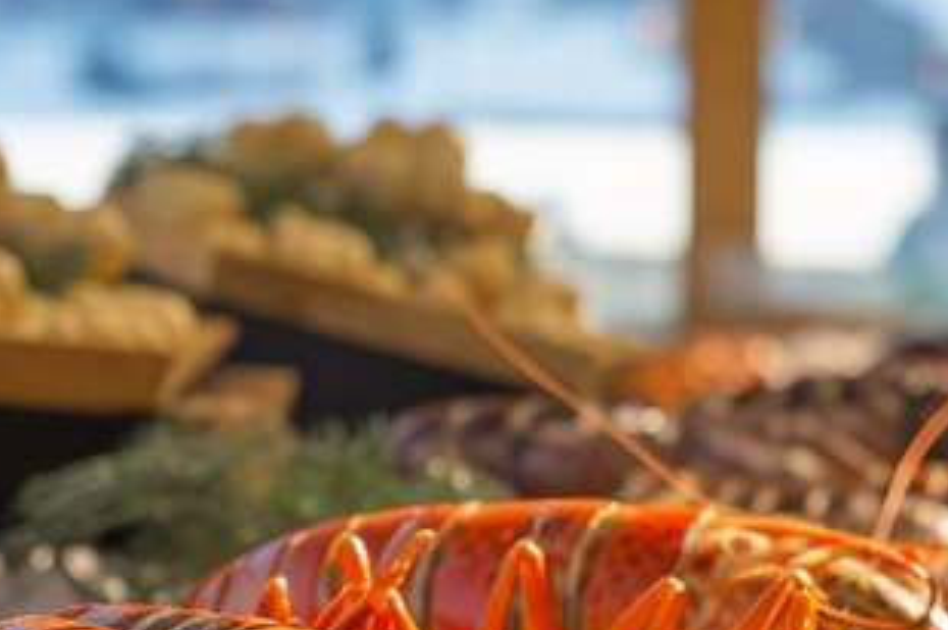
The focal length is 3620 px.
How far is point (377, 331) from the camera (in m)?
1.624
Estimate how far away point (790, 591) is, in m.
1.064
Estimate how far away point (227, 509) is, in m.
1.307
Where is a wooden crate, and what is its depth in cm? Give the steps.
Pixel: (402, 328)
Edge pixels: (212, 279), (610, 377)
Size in pixels = sqrt((610 - 212)**2 + (377 - 279)**2) = 410 px
Real size ~ 18.4 cm
Distance = focal length * real size / size in pixels = 3620 * 18.4 / 410 = 162.5 cm
